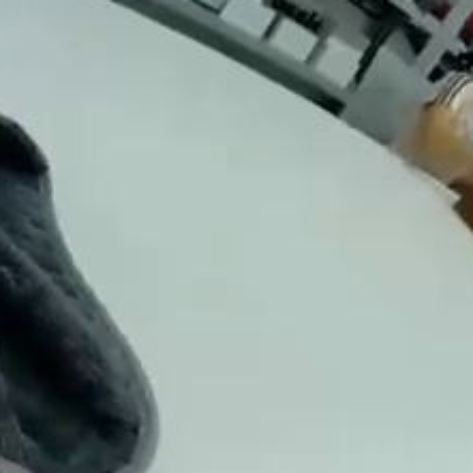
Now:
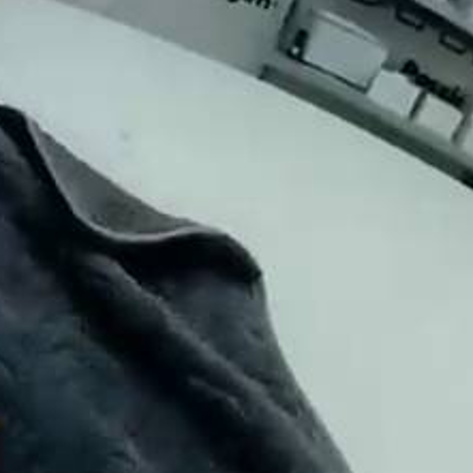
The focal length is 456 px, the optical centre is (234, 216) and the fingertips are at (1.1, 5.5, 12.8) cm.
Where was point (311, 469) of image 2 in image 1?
[88, 346]
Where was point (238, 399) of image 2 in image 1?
[11, 268]
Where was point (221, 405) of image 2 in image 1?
out of view
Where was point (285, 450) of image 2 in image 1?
[61, 325]
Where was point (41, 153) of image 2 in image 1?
out of view
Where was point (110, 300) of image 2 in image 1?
out of view
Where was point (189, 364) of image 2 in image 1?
out of view
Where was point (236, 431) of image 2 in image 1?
[10, 302]
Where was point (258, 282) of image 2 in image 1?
[44, 176]
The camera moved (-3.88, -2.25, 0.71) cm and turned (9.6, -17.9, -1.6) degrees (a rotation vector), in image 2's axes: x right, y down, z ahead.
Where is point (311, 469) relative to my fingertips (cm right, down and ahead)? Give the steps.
Same point in image 1: (88, 346)
Lens distortion: too large to triangulate
Estimated depth ~ 16.2 cm
Right of the camera ~ 3.1 cm
Down from the camera ~ 10.3 cm
Offset = (right, down, depth) - fingertips = (3.1, 10.3, 16.2) - (1.1, 5.5, 12.8) = (2.0, 4.8, 3.4) cm
Is that point where the fingertips would close? no
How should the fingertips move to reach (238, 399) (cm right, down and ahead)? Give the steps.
Same point in image 1: (11, 268)
Lens distortion: too large to triangulate
Estimated depth ~ 17.6 cm
Right of the camera ~ 0.2 cm
Down from the camera ~ 7.5 cm
Offset = (right, down, depth) - fingertips = (0.2, 7.5, 17.6) - (1.1, 5.5, 12.8) = (-0.9, 2.0, 4.8) cm
Is that point where the fingertips would close? no
